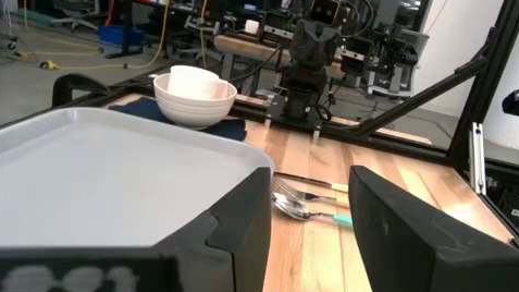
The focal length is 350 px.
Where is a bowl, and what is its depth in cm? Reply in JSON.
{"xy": [196, 113], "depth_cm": 60.5}
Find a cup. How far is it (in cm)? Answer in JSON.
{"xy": [194, 83], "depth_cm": 68.6}
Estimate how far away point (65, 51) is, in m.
3.999
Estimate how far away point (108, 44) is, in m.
4.674
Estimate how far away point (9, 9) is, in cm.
430.7
